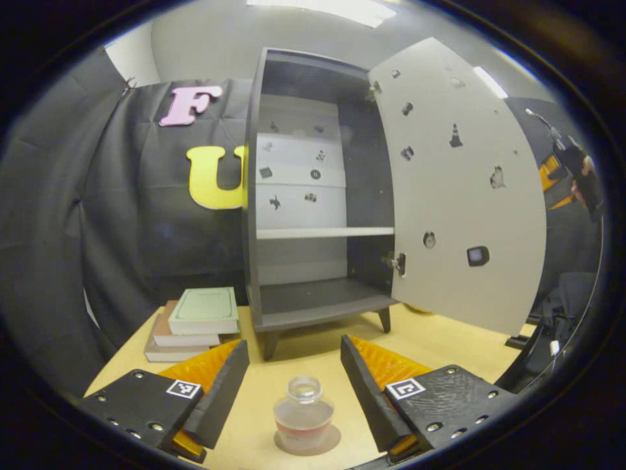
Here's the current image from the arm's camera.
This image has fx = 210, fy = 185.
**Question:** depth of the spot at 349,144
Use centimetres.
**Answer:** around 71.2 centimetres

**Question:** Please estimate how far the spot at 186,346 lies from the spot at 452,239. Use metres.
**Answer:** around 0.665 metres

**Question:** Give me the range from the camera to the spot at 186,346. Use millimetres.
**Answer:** around 374 millimetres

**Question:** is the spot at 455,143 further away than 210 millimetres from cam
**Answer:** yes

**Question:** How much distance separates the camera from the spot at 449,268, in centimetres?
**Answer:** around 35.6 centimetres

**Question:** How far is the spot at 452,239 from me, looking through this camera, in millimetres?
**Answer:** around 352 millimetres

